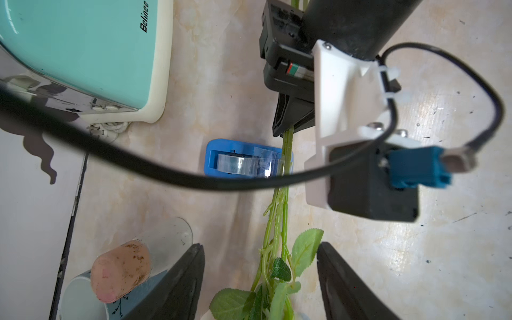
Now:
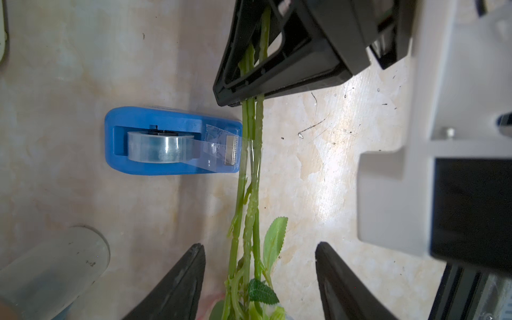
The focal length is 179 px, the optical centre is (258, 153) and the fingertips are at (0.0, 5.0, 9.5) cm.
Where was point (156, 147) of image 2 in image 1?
[232, 163]
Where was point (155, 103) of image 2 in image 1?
[234, 137]
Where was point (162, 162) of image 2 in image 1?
[235, 173]
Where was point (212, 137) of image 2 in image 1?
[265, 157]
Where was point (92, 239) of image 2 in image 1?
[185, 227]
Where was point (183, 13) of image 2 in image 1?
[255, 81]
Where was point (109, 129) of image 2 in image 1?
[208, 151]
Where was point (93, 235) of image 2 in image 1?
[185, 225]
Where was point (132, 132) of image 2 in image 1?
[221, 154]
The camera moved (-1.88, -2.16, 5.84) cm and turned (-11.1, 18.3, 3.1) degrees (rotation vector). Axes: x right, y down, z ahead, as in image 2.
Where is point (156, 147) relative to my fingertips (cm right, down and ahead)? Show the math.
In image 1: (232, 163)
Lens distortion: small
With the camera's turn undone = (232, 163) rotated by (11.1, -18.3, -3.1) degrees = (168, 130)
Parallax in y = 130 − 147 = -17 px
Pixels from centre = 130 − 153 = -23 px
Depth = (focal length × move down − pixels from centre × move ahead) / parallax = (179 × (-2.16) − (-23) × 5.84) / (-17) = (-386.64 − (-134.32)) / (-17) = -252.32 / (-17) = 14.8 cm
Right of the camera = (x − centre x) × depth / focal length = (156 − 258) × 14.8 / 179 = -8.4 cm
Down from the camera = (y − centre y) × depth / focal length = (147 − 153) × 14.8 / 179 = -0.5 cm
From the fingertips = (right, down, depth) − fingertips = (-8.4, -0.5, 14.8) − (0.0, 5.0, 9.5) = (-8.4, -5.5, 5.3) cm
Would closing now pinch that exact spot? no
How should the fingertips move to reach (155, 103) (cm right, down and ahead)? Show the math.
In image 1: (234, 137)
Lens distortion: small
With the camera's turn undone = (234, 137) rotated by (11.1, -18.3, -3.1) degrees = (166, 100)
Parallax in x = 166 − 155 = 11 px
Pixels from centre = 166 − 258 = -92 px
Depth = (focal length × move right − pixels from centre × move ahead) / parallax = (179 × (-1.88) − (-92) × 5.84) / 11 = (-336.52 − (-537.28)) / 11 = 200.76 / 11 = 18.3 cm
Right of the camera ≈ -10.6 cm
Down from the camera ≈ -4.7 cm
From the fingertips = (right, down, depth) − fingertips = (-10.6, -4.7, 18.3) − (0.0, 5.0, 9.5) = (-10.6, -9.7, 8.8) cm
Would closing now pinch that exact spot? no
